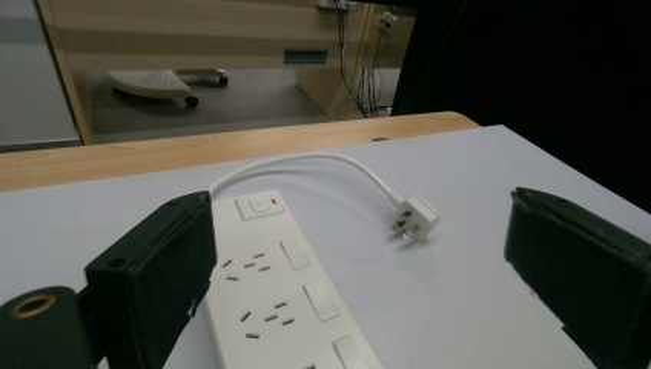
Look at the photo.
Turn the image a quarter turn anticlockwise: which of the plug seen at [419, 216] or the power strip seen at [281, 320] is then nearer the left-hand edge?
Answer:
the plug
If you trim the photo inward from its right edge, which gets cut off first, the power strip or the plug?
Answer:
the plug
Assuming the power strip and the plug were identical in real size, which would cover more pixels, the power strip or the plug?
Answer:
the power strip
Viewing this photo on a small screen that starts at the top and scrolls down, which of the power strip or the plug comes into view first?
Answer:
the plug
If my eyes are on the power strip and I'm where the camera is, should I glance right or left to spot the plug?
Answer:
right
